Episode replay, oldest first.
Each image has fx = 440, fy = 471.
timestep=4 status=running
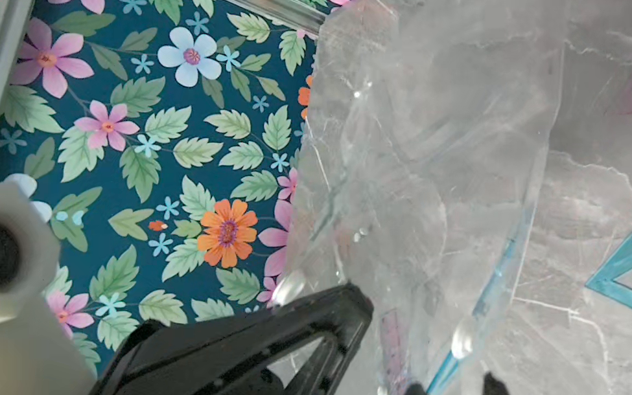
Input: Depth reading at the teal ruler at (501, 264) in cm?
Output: 36.4
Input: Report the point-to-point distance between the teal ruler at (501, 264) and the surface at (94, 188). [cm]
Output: 60.3
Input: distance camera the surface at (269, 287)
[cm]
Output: 85.1
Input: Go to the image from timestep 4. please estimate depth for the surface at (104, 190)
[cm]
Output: 74.8
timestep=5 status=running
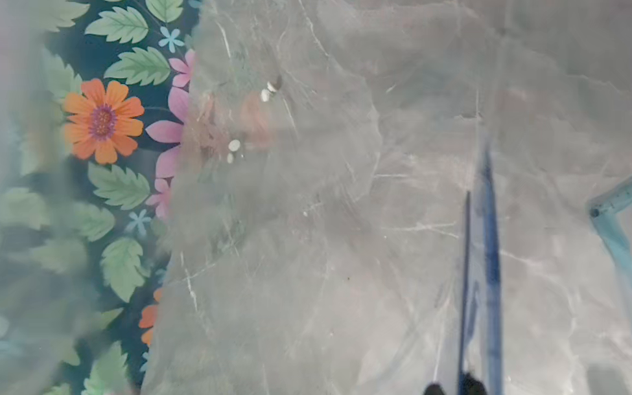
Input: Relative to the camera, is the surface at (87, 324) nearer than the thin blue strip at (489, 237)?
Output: No
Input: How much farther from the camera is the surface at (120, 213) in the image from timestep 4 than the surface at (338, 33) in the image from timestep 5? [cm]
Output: 35.7
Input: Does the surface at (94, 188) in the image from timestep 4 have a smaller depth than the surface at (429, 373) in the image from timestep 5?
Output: No
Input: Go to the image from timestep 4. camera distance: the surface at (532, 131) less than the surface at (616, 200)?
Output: No
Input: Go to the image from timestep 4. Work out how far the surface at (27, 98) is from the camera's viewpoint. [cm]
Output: 70.7
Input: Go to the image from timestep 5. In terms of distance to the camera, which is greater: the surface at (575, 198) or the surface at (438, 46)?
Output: surface at (438, 46)
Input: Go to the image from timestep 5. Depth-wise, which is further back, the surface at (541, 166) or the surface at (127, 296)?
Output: surface at (127, 296)
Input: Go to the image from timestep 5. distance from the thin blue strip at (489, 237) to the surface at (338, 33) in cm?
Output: 23.4
